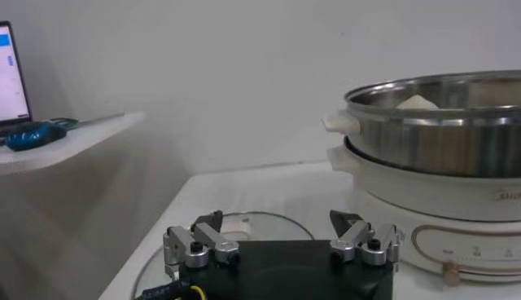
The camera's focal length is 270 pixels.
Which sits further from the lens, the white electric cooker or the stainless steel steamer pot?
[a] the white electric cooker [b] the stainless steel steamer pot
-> a
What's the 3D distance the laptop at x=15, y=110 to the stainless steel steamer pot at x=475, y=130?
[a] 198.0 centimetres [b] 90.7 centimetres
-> b
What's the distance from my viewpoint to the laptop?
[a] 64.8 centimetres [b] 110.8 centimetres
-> a
